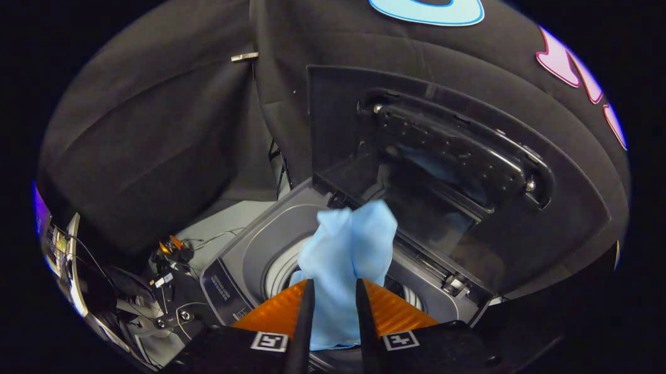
Input: How far would I have to move to get from the point at (189, 242) to the grey washing machine near (244, 260) in a straight line? I need it in cm. Digits only.
Output: 112.7
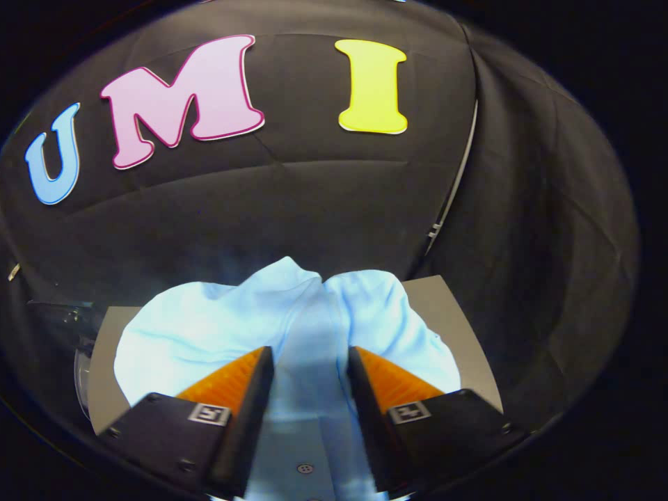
Input: How far would I have to move to get from the point at (133, 257) to the point at (475, 154) in a straight line? I need it in cm. Digits only.
Output: 100.8
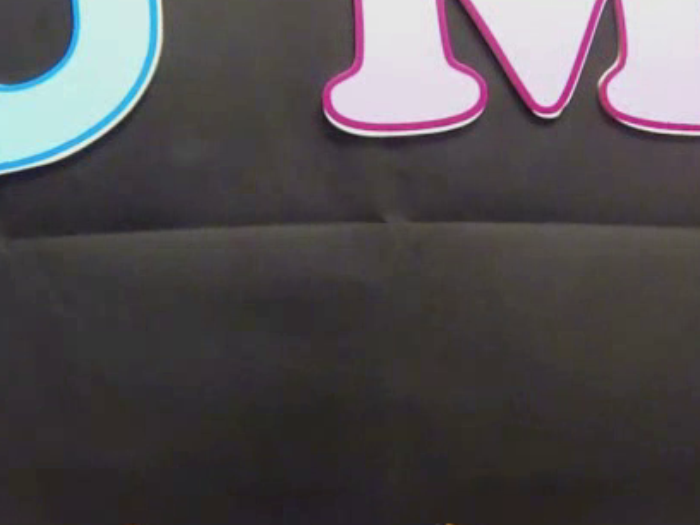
Input: How far would I have to move to get from the point at (321, 211) to the point at (675, 187) in a straight line? I need it in cm. Digits only.
Output: 28.2
